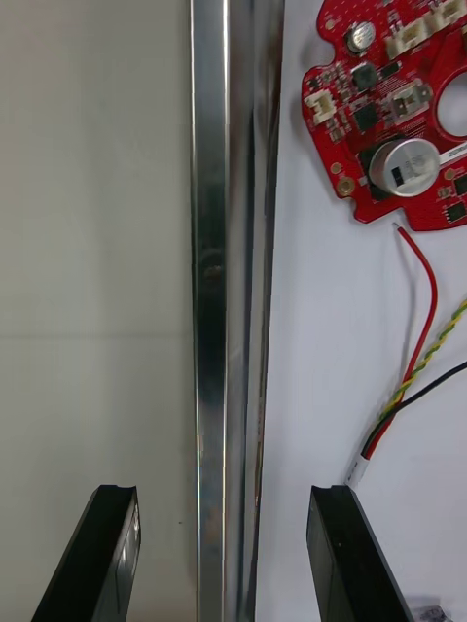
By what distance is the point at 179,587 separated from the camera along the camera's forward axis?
0.639 feet

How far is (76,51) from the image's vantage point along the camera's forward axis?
13.0 cm

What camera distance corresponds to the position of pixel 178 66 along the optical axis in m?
0.128

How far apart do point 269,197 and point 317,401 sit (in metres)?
0.083

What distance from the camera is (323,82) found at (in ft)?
0.373

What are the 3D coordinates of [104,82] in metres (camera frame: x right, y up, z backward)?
(-0.042, 0.079, -0.132)

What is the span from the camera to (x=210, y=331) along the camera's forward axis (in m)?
0.121

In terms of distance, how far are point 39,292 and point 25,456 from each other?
0.269 feet

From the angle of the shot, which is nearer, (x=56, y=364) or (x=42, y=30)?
(x=42, y=30)

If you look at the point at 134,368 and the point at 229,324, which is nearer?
the point at 229,324

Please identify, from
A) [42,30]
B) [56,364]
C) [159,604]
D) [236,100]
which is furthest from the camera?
[159,604]

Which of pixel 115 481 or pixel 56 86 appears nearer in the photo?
pixel 56 86

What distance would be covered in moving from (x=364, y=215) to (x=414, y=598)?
7.11 inches

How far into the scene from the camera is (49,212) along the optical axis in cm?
14.6

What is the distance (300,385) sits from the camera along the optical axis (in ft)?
0.506

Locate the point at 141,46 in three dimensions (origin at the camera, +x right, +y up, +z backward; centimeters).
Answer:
(-2.8, 8.9, -12.8)

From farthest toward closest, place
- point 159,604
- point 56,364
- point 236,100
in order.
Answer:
1. point 159,604
2. point 56,364
3. point 236,100

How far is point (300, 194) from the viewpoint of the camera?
0.437ft

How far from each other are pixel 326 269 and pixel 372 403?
5.9 cm

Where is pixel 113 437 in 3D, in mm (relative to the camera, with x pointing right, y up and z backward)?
(-50, -57, -172)

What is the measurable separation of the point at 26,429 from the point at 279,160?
159 millimetres

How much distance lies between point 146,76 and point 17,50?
0.152 ft

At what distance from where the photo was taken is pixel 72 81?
0.435 ft
